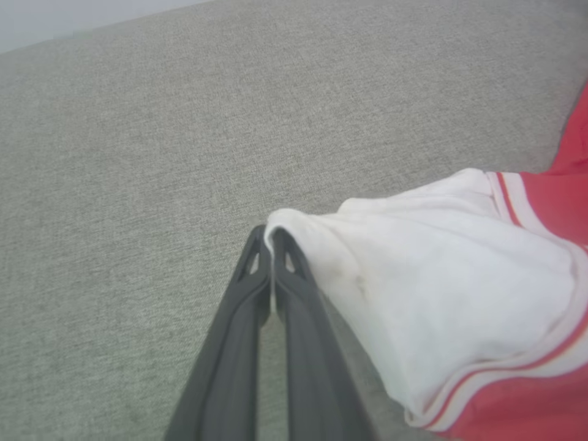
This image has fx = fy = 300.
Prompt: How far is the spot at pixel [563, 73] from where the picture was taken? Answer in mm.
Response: That's 208 millimetres.

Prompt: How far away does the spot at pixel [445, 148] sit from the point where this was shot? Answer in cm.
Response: It's about 17.9 centimetres away.

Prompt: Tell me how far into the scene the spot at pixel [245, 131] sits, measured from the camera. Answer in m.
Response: That's 0.193 metres.

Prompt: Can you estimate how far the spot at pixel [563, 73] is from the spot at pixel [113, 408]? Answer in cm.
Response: Straight line: 33.8 centimetres.

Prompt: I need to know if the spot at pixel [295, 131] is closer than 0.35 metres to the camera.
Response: yes

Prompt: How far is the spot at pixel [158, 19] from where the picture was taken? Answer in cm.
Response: Roughly 29.4 centimetres from the viewpoint.

